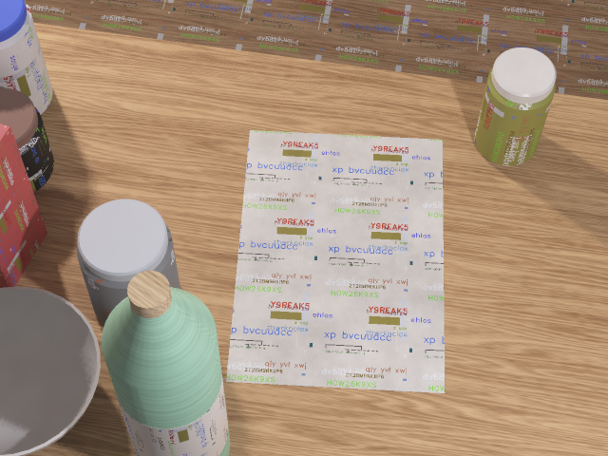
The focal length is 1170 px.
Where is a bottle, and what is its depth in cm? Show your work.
Location: (166, 370)
Endpoints: (109, 372), (220, 359)
Size in pixels = √((220 − 109)² + (372 − 359)²) = 112 px
True size ≈ 8.5 cm
Distance = focal length × true size ÷ size in pixels = 1170 × 8.5 ÷ 112 = 88.8 cm
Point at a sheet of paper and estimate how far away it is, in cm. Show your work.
Location: (340, 263)
Endpoints: (238, 255), (443, 266)
Size in pixels = √((443 − 238)² + (266 − 255)²) = 205 px
True size ≈ 20.9 cm
Distance = focal length × true size ÷ size in pixels = 1170 × 20.9 ÷ 205 = 119.3 cm
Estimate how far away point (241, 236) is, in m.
1.21
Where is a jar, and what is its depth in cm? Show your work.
Location: (515, 105)
Endpoints: (483, 98), (547, 114)
Size in pixels = √((547 − 483)² + (114 − 98)²) = 66 px
True size ≈ 6.6 cm
Distance = focal length × true size ÷ size in pixels = 1170 × 6.6 ÷ 66 = 117.0 cm
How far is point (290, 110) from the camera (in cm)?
129.4
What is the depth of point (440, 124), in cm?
128.6
